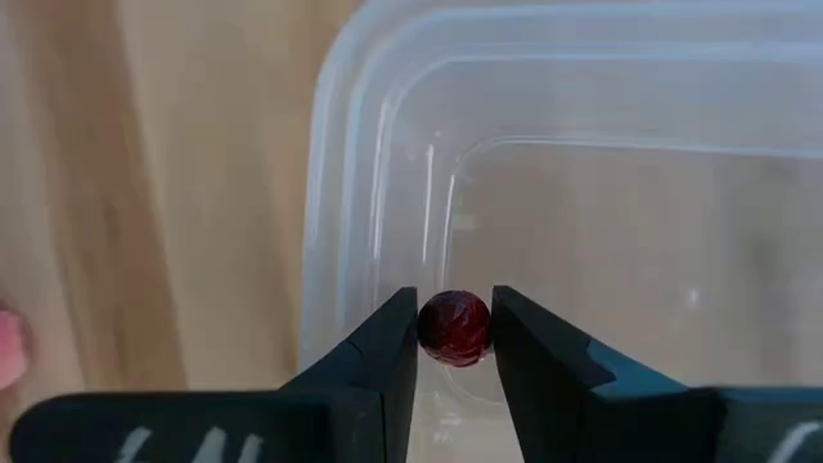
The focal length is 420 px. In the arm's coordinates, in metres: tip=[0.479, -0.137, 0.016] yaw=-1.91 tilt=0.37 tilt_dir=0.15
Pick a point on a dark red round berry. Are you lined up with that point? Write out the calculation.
Dark red round berry: at (453, 319)
Where the gripper would land: (455, 306)
Gap right in the picture ≈ 0.000 m
Gap up in the picture ≈ -0.001 m
Picture right, in the arm's axes = (cos(yaw), sin(yaw)) = (cos(-1.91), sin(-1.91)) = (-0.333, -0.943)
Picture up, in the arm's axes = (-sin(yaw), cos(yaw)) = (0.943, -0.333)
Move = gap right * picture right + gap up * picture up = 0.000 * (-0.333, -0.943) + (-0.001) * (0.943, -0.333) = (-0.001, 0.000) m
Target = tip + move = (0.479, -0.137) + (-0.001, 0.000) = (0.478, -0.137) m
Distance to move = sqrt((-0.001)^2 + 0.000^2) = 0.001 m
Lined up (within 0.02 m)? 0.001 < 0.02, so yes
